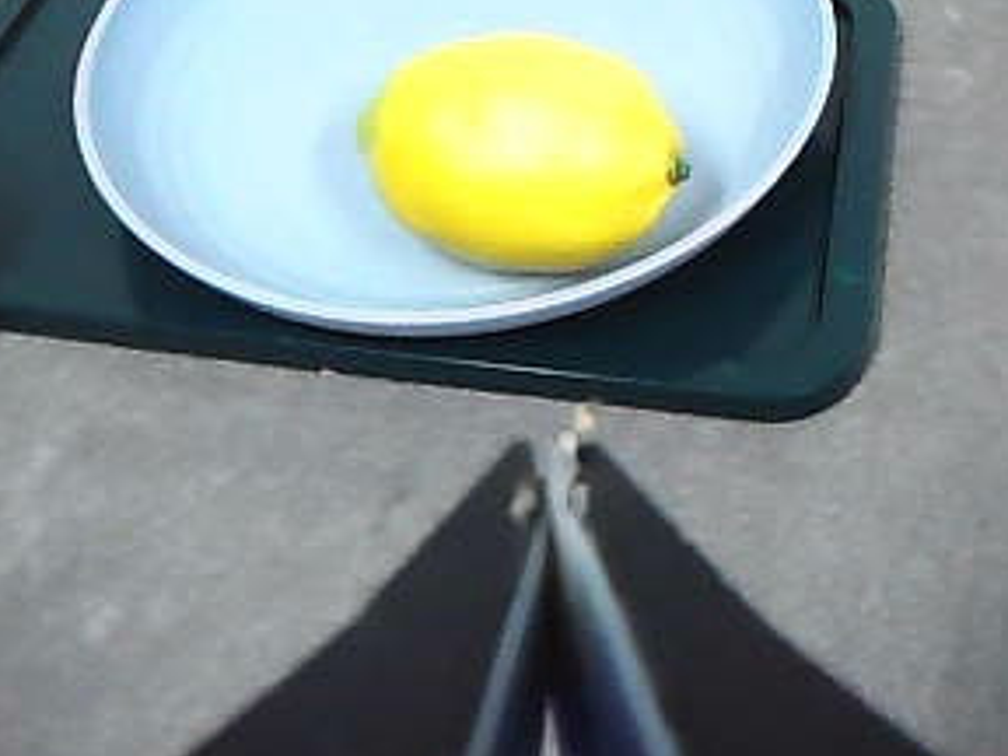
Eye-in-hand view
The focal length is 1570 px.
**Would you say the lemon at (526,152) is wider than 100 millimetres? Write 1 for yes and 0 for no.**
0

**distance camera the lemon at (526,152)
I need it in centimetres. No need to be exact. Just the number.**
35

